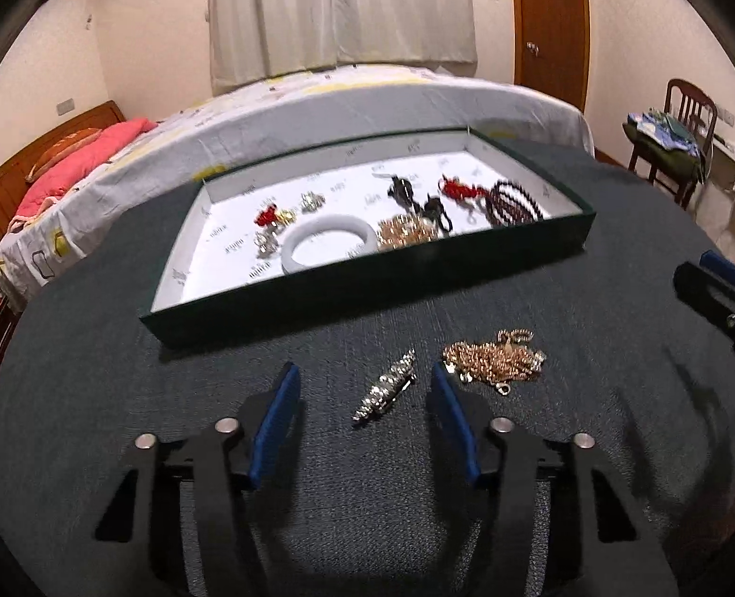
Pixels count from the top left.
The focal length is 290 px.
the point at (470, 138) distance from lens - 30.4 cm
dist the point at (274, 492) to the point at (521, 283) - 18.4 cm
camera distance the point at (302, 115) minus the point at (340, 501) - 32.4 cm
